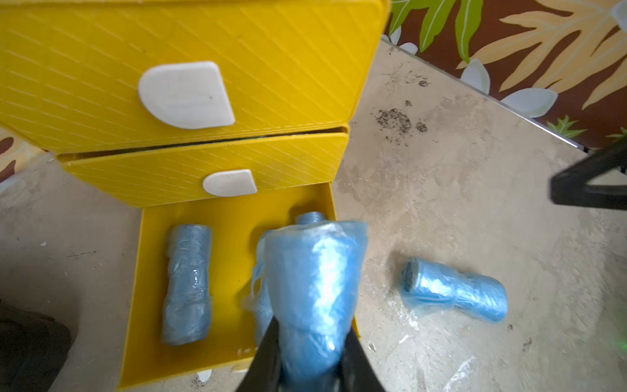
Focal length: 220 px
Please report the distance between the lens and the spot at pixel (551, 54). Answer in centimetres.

36.1 cm

